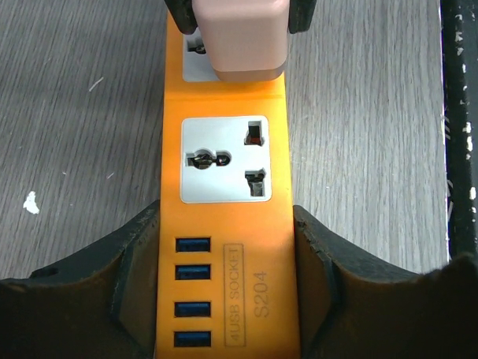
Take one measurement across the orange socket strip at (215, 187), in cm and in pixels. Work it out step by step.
Physical size ≈ 4.7 cm
Edge pixels: (161, 187), (290, 187)
Size in pixels = 290 - 161 = 129 px
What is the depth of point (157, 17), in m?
0.181
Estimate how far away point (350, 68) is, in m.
0.175
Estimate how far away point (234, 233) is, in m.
0.118
